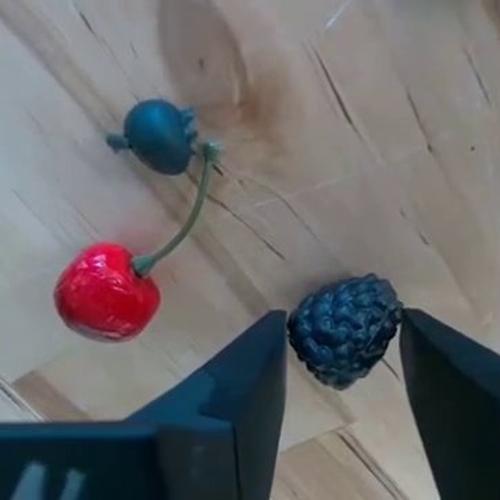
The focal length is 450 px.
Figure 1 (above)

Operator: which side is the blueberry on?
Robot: Left.
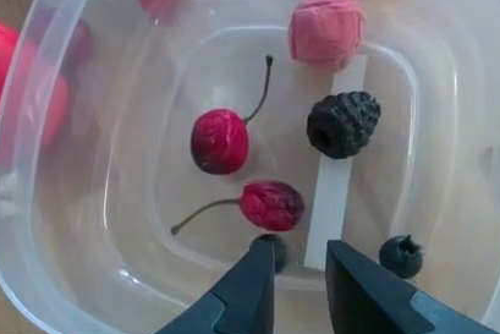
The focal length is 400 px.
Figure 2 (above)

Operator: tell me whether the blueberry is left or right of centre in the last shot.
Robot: Right.
